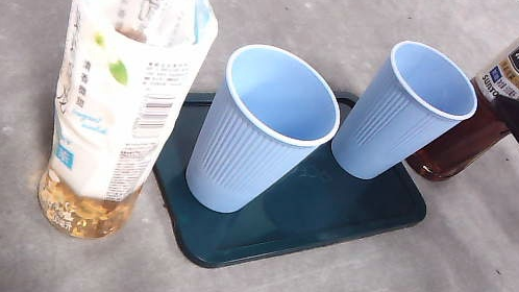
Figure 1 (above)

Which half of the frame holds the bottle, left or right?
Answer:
left
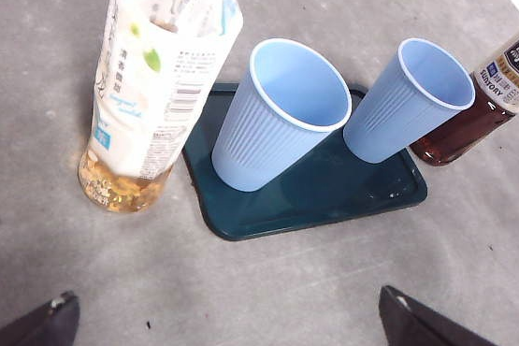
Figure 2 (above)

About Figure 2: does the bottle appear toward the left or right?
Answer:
right
